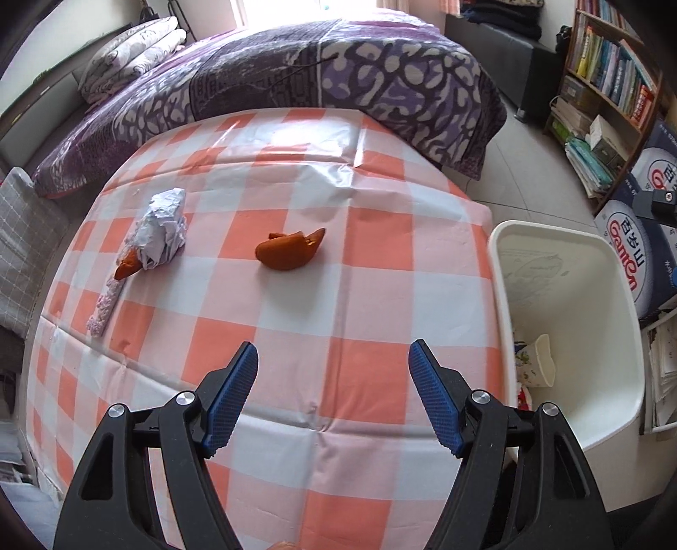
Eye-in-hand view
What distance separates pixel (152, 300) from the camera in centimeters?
roughly 20.8 cm

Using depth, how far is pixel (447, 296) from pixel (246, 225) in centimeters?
roughly 18.5 cm

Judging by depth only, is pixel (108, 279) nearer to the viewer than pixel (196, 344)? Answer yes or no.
no

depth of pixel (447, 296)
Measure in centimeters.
roughly 18.1 cm

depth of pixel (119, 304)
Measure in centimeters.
roughly 21.0 cm

